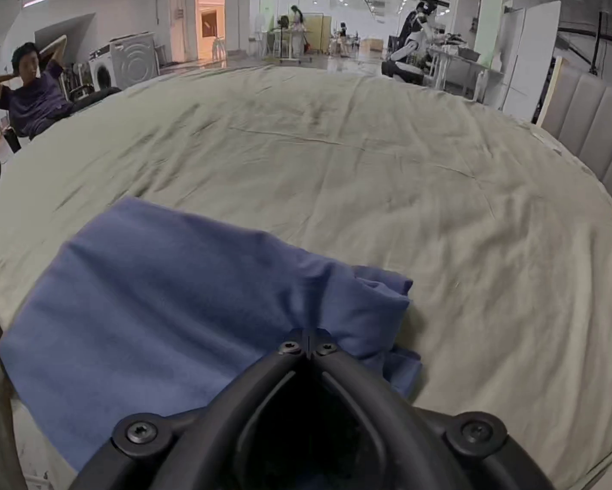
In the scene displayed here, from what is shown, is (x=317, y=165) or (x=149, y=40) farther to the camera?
(x=149, y=40)

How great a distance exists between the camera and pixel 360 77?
713 millimetres

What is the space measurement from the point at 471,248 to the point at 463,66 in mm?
5508

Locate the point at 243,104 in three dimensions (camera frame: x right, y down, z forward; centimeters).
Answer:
(-12.4, -27.2, 41.3)

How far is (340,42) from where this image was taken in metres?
4.94

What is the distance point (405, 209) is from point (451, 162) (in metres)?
0.16

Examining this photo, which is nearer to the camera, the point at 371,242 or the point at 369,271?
the point at 369,271

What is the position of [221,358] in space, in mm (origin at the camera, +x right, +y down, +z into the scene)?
(-47, 64, 122)

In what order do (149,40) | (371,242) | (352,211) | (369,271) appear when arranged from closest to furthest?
(369,271), (371,242), (352,211), (149,40)

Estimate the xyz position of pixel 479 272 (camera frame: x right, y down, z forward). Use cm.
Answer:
(14.2, 2.5, 16.7)

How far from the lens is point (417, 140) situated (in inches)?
12.99

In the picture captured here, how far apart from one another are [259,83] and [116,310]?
658mm

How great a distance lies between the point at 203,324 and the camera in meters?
0.13

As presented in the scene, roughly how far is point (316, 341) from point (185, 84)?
34.31 inches

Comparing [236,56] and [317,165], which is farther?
[236,56]

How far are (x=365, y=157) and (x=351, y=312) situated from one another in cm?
21.8

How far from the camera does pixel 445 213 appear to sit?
0.703ft

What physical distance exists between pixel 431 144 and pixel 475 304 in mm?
279

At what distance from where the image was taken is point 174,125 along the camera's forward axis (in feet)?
1.11

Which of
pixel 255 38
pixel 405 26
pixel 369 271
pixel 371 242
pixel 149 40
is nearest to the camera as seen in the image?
pixel 369 271

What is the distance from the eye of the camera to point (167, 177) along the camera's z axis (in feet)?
0.77

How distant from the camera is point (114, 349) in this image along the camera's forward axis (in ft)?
0.37

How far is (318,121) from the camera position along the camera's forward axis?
0.35m
